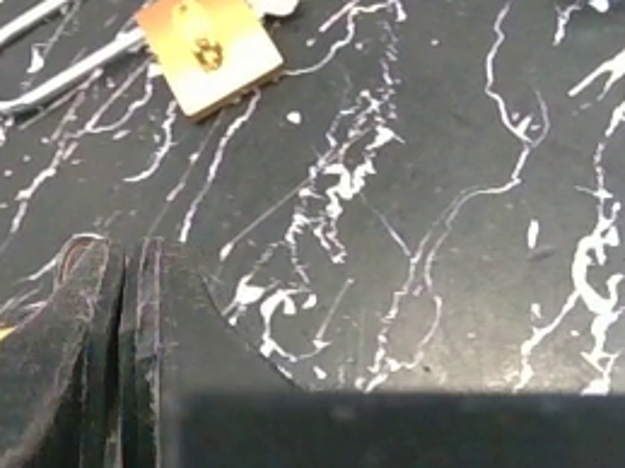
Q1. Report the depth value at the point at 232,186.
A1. 0.386 metres or so.

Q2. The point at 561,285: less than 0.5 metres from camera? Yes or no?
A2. Yes.

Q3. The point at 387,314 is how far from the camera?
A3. 0.364 metres.

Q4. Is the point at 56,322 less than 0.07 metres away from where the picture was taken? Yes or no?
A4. No.

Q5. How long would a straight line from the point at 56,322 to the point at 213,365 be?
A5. My estimate is 0.022 metres.

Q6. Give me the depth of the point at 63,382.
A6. Somewhere near 0.088 metres.

